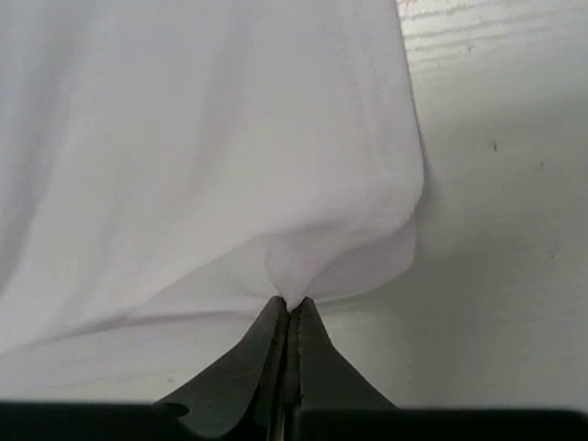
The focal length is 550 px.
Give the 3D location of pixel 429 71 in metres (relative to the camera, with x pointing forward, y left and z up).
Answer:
(0.182, -0.045, 0.049)

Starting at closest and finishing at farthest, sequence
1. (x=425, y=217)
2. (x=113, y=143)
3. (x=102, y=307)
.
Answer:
(x=425, y=217) < (x=113, y=143) < (x=102, y=307)

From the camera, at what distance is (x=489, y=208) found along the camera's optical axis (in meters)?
0.187

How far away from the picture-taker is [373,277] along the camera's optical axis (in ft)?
0.665

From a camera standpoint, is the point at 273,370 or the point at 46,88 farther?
the point at 46,88

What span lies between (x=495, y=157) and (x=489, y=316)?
0.191 feet

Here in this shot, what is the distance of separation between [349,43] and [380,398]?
135 millimetres

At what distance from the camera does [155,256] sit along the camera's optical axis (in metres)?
0.223

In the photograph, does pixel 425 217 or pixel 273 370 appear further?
pixel 425 217

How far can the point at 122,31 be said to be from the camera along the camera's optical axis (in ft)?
0.666

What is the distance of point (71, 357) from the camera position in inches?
9.71

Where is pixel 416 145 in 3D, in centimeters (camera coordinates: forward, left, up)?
(18.8, -4.2, 2.6)

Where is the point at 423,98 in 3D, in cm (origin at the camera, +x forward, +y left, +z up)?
(18.4, -4.4, 4.1)

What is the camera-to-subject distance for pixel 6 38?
21.4cm

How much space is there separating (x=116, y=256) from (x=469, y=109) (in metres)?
0.148

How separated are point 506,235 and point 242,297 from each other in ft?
0.336

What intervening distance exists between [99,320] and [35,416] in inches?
8.54

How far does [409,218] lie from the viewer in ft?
0.638

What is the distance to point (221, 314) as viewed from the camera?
0.223 m

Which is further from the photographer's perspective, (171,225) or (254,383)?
(171,225)

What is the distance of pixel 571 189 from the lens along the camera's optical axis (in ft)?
0.588

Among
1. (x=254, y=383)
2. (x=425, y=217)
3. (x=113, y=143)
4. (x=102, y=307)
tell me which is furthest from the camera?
(x=102, y=307)

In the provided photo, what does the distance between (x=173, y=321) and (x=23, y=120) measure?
0.328ft
